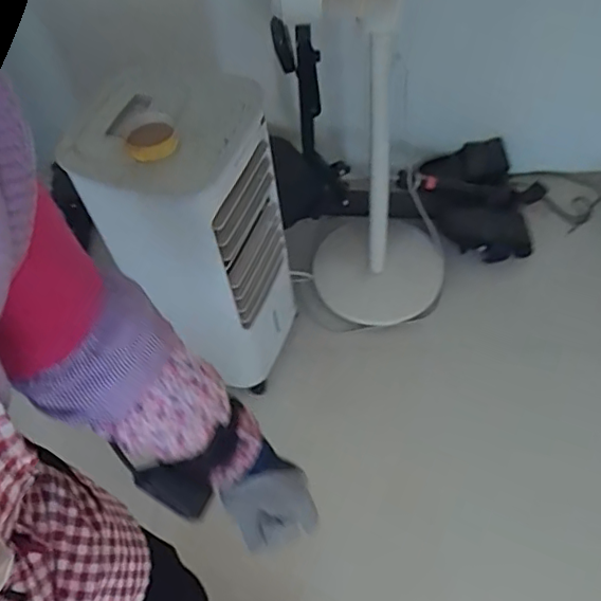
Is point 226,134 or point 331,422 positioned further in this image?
point 331,422

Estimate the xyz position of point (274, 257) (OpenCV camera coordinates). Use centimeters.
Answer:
(-5.6, -9.3, 135.6)

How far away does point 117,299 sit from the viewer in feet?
1.537

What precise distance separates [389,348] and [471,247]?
343mm

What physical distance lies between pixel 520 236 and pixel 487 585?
891mm

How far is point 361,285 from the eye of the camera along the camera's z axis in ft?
5.439

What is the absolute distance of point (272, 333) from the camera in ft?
4.730

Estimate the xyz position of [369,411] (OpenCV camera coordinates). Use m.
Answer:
(0.189, 0.301, 1.702)

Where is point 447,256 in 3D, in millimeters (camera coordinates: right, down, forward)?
(390, -117, 1661)

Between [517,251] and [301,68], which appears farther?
[517,251]

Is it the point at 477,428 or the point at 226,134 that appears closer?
the point at 226,134

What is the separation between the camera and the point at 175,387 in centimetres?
51.8

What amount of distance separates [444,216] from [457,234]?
0.192ft

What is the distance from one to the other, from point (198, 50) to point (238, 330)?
20.94 inches

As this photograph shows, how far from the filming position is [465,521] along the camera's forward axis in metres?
1.617

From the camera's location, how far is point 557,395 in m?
1.623

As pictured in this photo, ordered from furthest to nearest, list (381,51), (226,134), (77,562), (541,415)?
(541,415), (381,51), (226,134), (77,562)

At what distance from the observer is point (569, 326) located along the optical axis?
167.7cm

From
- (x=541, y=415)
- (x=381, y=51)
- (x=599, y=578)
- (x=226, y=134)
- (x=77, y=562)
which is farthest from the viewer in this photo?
(x=541, y=415)

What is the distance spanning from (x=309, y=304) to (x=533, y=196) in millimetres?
742

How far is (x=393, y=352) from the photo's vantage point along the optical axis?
1.679 metres

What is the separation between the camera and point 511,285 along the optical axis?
5.796 feet

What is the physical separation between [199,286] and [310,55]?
0.515 m
